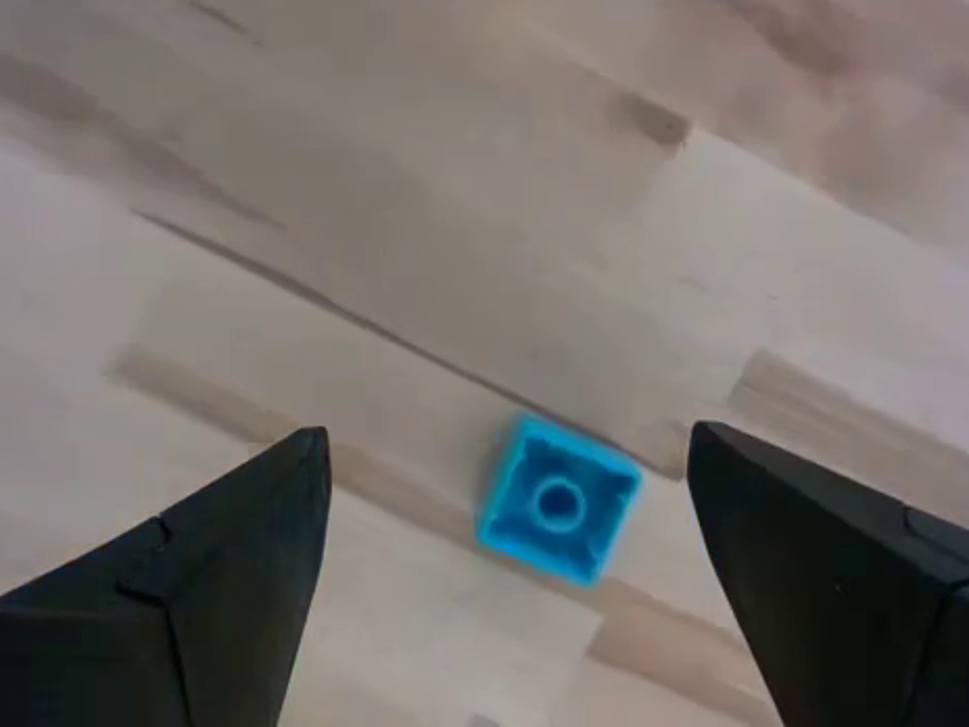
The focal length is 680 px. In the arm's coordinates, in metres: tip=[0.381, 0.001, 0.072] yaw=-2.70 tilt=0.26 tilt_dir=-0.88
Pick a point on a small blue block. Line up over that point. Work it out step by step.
Small blue block: pixel (558, 500)
Spot straight below the gripper: (519, 384)
Offset right in the picture ≈ 0.010 m
Offset up in the picture ≈ -0.027 m
Picture right, in the arm's axes = (cos(yaw), sin(yaw)) = (cos(-2.70), sin(-2.70)) = (-0.904, -0.427)
Picture up, in the arm's axes = (-sin(yaw), cos(yaw)) = (0.427, -0.904)
Move = offset right × picture right + offset up × picture up = 0.010 × (-0.904, -0.427) + (-0.027) × (0.427, -0.904) = (-0.021, 0.020) m
Goal = tip + move = (0.381, 0.001) + (-0.021, 0.020) = (0.360, 0.021) m
Length of the move = √((-0.021)² + 0.020²) = 0.029 m
Lined up before the move (within 0.02 m)? 0.029 ≥ 0.02, so no
